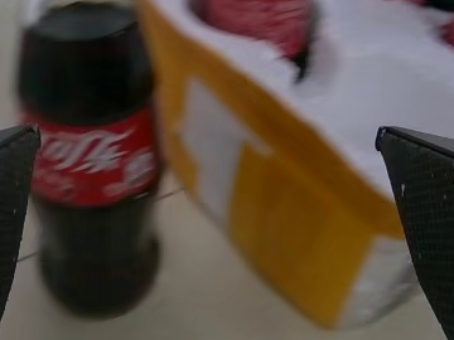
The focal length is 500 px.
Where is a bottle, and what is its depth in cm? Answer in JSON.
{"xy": [83, 63], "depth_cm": 15.1}
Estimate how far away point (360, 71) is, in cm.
21.8
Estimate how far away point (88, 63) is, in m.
0.152
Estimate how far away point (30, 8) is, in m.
0.153
